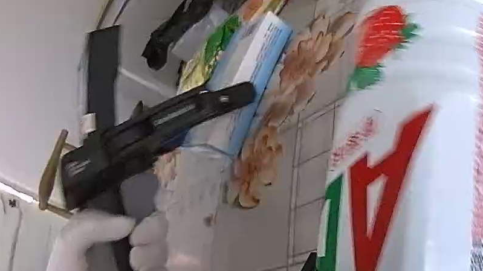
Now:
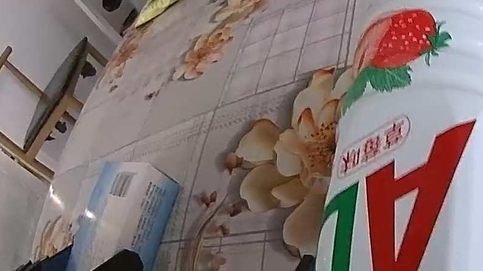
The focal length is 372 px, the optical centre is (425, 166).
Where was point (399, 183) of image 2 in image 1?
moved
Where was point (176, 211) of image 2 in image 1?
out of view
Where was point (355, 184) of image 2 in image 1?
moved
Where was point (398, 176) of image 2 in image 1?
moved
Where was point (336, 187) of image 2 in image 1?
moved
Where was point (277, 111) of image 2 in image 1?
out of view
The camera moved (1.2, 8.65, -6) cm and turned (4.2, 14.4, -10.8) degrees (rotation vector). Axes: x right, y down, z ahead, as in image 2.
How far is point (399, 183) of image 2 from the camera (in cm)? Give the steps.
Match in image 1: it moved, so can't triangulate
Depth by eye ~ 8.7 cm
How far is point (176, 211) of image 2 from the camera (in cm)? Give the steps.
Match in image 1: out of view, so can't triangulate
Depth by eye ~ 18.6 cm
